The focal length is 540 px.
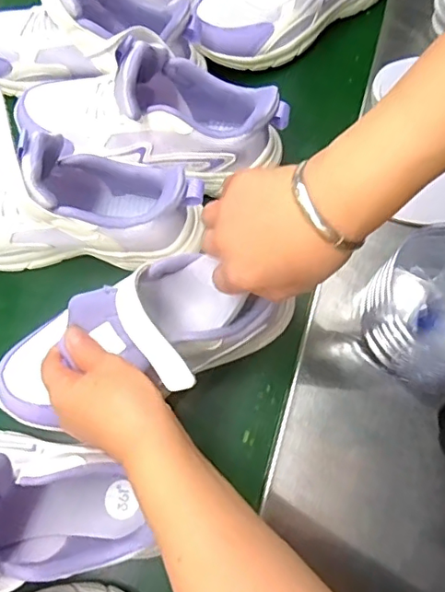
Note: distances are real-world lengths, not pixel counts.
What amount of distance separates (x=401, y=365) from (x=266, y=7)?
36.2 centimetres

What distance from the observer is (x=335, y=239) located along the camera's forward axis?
277 millimetres

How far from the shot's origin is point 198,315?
420 millimetres

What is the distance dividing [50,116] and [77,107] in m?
0.030

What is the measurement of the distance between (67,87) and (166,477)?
0.366 metres

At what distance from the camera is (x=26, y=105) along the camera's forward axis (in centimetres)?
48.4

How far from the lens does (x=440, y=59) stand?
241 millimetres

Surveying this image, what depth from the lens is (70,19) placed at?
1.442 feet

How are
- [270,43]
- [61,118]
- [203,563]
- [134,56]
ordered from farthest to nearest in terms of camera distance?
[270,43], [61,118], [134,56], [203,563]

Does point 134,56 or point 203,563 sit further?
point 134,56

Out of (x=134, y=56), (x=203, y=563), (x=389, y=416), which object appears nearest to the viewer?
(x=203, y=563)

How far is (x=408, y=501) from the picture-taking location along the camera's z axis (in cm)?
41.6

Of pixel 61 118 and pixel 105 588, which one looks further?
pixel 61 118

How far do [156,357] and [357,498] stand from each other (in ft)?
0.646

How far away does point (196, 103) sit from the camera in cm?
48.6

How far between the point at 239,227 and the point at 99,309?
0.470 ft

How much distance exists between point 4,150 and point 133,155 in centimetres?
12.3

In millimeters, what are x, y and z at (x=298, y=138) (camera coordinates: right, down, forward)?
(77, -160, 533)

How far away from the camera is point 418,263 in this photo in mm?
461

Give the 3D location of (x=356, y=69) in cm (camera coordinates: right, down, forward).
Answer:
(14.4, -24.5, 56.7)

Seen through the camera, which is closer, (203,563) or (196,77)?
(203,563)

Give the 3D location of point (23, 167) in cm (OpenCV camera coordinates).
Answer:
(-14.0, -9.1, 36.4)

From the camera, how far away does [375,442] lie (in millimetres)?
428
